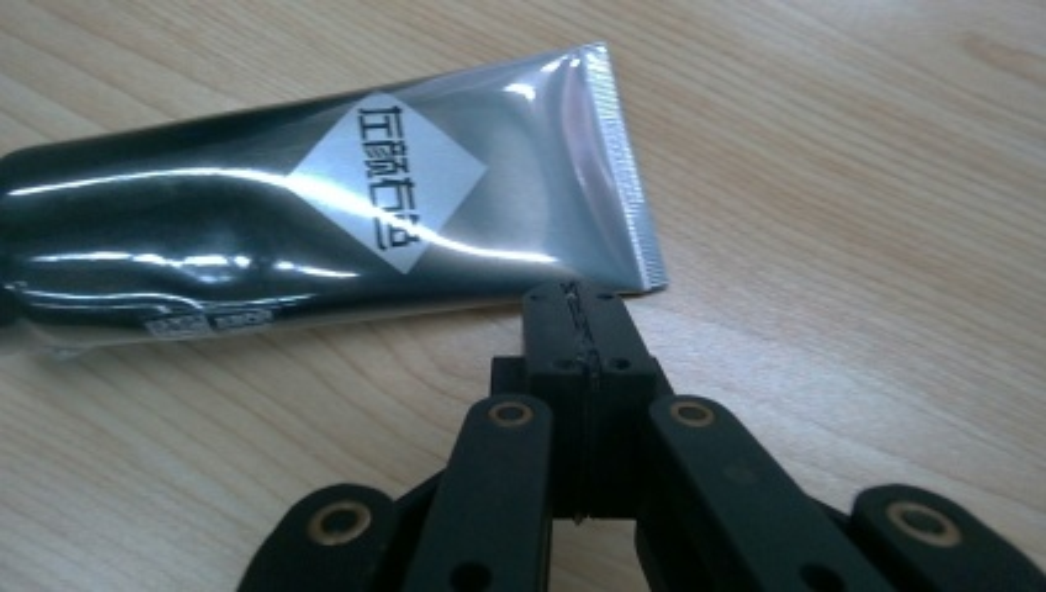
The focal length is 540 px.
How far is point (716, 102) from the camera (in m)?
0.13
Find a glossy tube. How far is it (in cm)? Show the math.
Location: (430, 193)
Opposite edges: (310, 102), (333, 320)
Size in pixels = sqrt((333 - 310)^2 + (320 - 102)^2) = 219 px
Actual size: about 4.4 cm
Depth = focal length * actual size / size in pixels = 540 * 4.4 / 219 = 10.8 cm
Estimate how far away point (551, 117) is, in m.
0.12
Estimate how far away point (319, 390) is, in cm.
12.0
